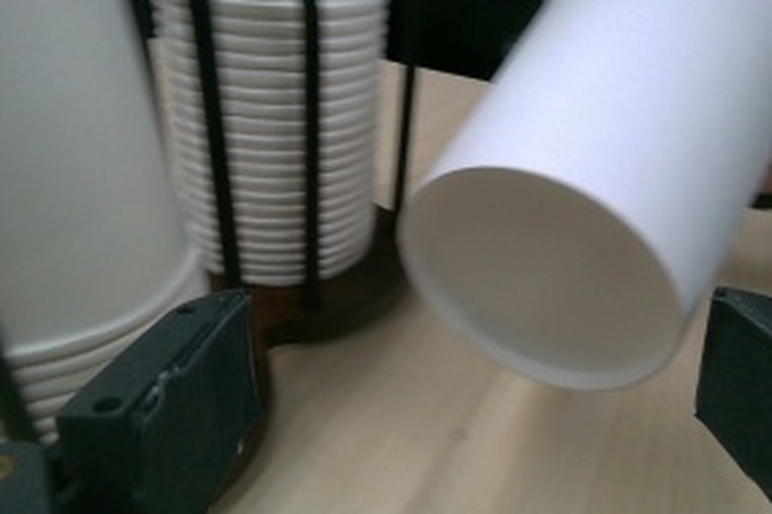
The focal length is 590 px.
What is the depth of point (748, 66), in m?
0.11
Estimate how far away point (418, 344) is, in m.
0.22
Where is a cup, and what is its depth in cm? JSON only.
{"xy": [572, 212], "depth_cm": 9.1}
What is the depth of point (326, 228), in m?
0.22
